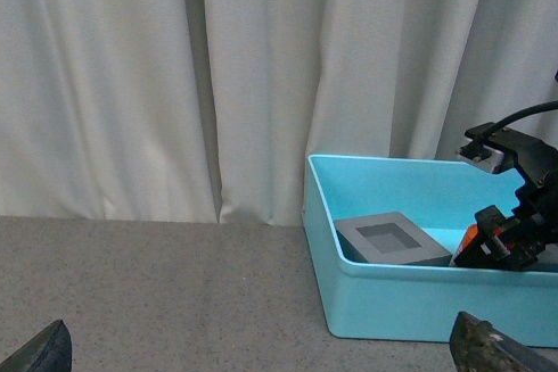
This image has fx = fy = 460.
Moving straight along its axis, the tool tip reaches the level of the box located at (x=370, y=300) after 26.4 cm.
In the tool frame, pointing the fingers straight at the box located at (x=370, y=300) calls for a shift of 13.8 cm to the right and 18.9 cm down.
